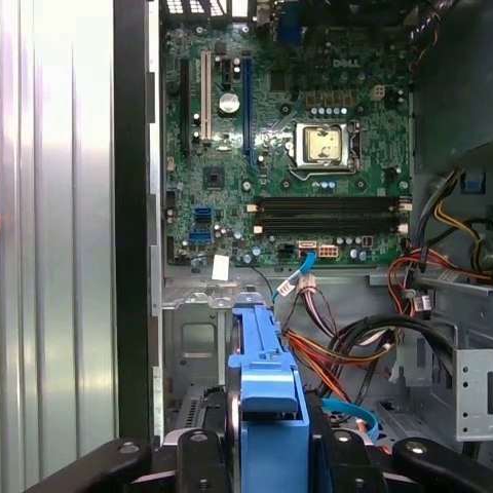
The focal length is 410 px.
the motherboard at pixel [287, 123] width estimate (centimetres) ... 24.4
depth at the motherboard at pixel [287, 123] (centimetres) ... 40.6
